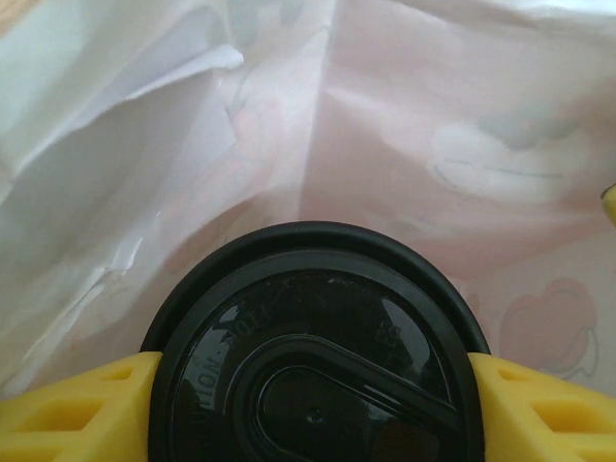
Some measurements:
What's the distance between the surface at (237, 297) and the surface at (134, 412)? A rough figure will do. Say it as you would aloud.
twenty-nine millimetres
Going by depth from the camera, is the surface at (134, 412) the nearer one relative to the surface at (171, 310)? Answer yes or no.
yes
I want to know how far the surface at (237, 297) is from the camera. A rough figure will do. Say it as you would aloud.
eighty-nine millimetres
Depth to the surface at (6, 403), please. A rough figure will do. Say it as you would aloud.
sixty-nine millimetres
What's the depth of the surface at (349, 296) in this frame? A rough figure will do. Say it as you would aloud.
eighty-nine millimetres
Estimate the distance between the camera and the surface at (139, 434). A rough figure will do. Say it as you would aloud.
seventy-nine millimetres
